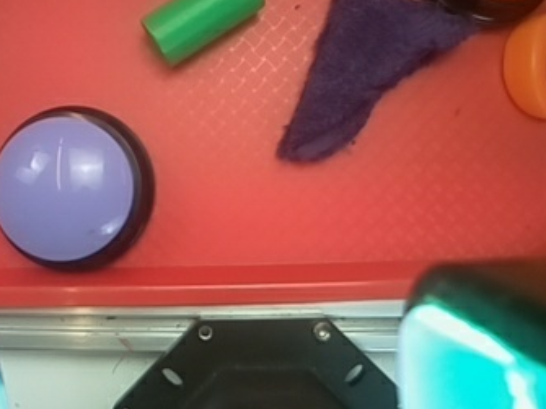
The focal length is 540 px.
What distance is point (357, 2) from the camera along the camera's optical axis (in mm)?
306

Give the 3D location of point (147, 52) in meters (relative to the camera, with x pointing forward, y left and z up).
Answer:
(0.311, 0.074, 0.090)

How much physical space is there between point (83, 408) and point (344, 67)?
0.819 feet

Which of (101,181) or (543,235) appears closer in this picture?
(101,181)

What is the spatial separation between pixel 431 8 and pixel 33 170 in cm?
24.2

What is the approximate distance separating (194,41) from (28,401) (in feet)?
0.758

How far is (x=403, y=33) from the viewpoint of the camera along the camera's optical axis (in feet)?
1.017

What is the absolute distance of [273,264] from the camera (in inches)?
12.72

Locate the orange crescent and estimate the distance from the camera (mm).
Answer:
(530, 64), 335 mm

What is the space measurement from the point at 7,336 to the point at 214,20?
8.64 inches

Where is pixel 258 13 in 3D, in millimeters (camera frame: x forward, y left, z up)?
(319, 8, 115)

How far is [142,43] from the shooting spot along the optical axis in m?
0.311

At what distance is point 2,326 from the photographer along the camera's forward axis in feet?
0.997

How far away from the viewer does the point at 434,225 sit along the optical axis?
33.6cm

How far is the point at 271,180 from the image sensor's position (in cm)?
32.1

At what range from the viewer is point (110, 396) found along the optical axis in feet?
1.026
